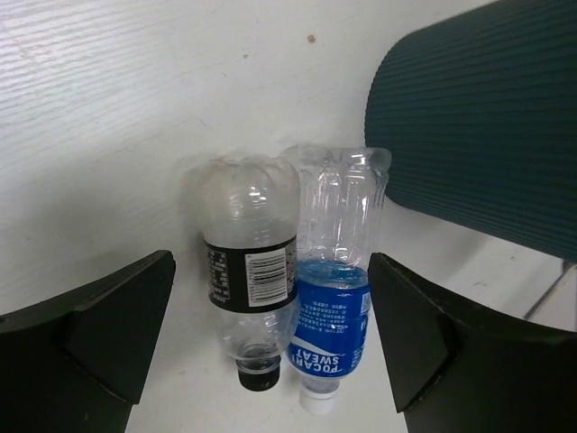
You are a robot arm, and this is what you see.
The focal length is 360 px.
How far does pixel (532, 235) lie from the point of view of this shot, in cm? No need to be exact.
21cm.
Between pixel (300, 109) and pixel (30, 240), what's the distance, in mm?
185mm.
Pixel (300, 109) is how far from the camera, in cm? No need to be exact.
25cm.
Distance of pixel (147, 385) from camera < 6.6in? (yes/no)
No.
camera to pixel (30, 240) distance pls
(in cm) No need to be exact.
18cm.
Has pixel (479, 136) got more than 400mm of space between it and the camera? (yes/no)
No.
